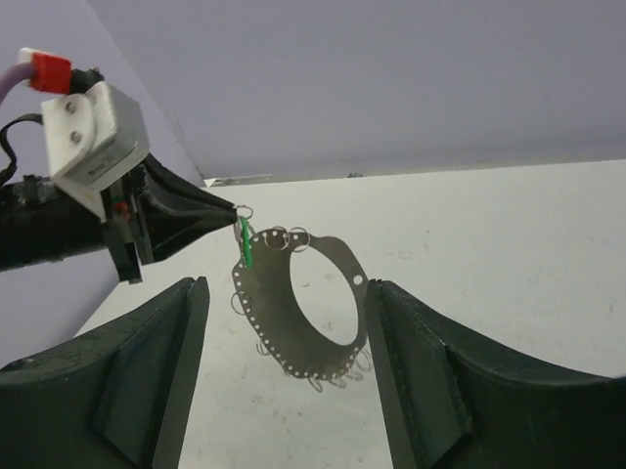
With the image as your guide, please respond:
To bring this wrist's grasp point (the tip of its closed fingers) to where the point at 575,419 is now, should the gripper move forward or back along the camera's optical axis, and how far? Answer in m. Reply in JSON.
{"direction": "back", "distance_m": 0.102}

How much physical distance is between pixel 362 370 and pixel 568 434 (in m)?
0.50

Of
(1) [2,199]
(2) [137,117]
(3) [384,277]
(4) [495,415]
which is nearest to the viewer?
(4) [495,415]

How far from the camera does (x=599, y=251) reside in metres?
0.53

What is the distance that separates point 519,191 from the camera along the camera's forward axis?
661 millimetres

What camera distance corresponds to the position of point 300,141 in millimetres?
897

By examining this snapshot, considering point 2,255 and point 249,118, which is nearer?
point 2,255

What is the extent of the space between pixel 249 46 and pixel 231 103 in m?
0.15

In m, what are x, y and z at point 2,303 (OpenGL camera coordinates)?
(-0.536, -0.119, -0.700)

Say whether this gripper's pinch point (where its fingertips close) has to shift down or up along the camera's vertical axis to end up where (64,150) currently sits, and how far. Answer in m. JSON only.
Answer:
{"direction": "up", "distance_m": 0.058}

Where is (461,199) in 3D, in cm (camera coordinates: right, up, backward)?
(23.7, 5.6, -69.3)

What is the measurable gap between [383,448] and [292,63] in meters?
0.63

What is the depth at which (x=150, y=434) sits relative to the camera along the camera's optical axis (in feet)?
0.29

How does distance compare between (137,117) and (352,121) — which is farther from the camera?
(352,121)

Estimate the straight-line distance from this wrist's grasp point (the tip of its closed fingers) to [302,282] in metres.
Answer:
0.53

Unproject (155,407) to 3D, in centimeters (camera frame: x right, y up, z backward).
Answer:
(-3.5, -3.9, -9.3)

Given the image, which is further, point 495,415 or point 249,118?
point 249,118

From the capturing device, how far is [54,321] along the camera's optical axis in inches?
30.63

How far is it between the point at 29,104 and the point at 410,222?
0.70 m

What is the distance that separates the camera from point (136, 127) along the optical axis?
213 mm

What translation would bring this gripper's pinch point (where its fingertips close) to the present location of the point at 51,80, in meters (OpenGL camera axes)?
(-0.118, 0.094, -0.052)

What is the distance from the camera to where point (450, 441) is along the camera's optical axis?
7.5 cm

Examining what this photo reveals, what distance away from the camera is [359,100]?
77.4 cm

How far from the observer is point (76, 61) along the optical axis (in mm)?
802

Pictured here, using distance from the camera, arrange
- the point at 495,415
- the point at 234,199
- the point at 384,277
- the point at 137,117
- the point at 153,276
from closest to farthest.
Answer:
the point at 495,415 < the point at 137,117 < the point at 384,277 < the point at 153,276 < the point at 234,199

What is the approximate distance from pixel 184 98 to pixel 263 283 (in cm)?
66.1

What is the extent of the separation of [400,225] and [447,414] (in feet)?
2.09
